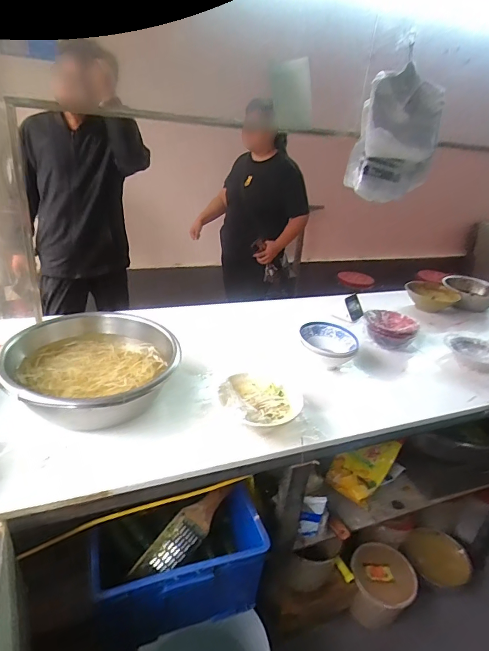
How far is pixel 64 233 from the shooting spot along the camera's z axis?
5.827 ft

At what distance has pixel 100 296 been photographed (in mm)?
2053

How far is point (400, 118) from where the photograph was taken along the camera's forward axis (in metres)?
1.185

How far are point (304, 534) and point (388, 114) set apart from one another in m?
1.194

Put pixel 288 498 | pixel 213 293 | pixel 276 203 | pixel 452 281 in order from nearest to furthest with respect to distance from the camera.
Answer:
1. pixel 288 498
2. pixel 452 281
3. pixel 276 203
4. pixel 213 293

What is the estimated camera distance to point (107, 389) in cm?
94.0

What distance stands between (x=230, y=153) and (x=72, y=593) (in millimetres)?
2101

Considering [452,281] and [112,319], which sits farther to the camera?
[452,281]

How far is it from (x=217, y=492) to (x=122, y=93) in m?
1.608

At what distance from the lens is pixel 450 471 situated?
51.39 inches

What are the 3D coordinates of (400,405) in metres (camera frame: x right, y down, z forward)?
(0.505, 0.259, 1.365)

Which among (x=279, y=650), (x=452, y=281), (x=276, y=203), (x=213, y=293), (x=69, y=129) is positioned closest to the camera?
(x=279, y=650)

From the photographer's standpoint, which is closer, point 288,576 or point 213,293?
point 288,576

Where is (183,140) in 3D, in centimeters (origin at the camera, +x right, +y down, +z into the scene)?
(-31.9, -97.2, 221.2)

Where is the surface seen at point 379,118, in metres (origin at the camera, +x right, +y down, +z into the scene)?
(0.389, -0.599, 1.214)

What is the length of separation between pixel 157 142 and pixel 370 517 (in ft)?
6.453

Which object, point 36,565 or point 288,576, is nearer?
point 36,565

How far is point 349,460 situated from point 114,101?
1555 mm

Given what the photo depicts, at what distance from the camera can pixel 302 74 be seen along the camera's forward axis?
44.33 inches

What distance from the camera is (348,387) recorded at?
58.59 inches

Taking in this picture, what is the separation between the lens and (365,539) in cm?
153.5

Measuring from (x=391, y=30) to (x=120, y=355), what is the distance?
111.8cm

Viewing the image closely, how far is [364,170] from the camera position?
4.063 ft
